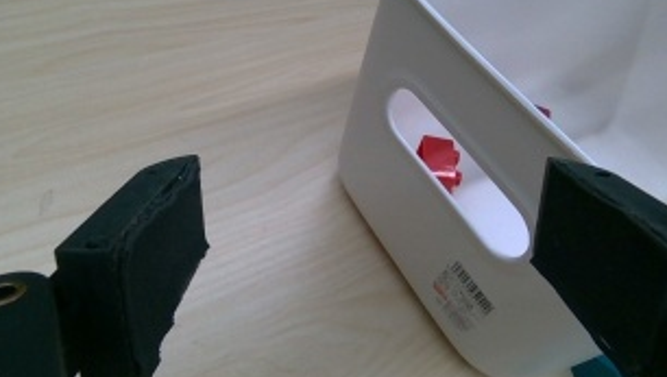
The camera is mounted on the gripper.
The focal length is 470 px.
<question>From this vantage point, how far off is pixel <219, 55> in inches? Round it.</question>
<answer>14 inches.</answer>
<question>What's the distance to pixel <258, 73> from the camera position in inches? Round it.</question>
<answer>14 inches.</answer>
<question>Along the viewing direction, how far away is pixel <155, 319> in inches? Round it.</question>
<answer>3 inches.</answer>
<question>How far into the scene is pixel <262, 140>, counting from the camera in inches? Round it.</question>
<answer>12 inches.</answer>
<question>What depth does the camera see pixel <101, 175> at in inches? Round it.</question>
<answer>11 inches.</answer>
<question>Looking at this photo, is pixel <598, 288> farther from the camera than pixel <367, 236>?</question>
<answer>No.</answer>
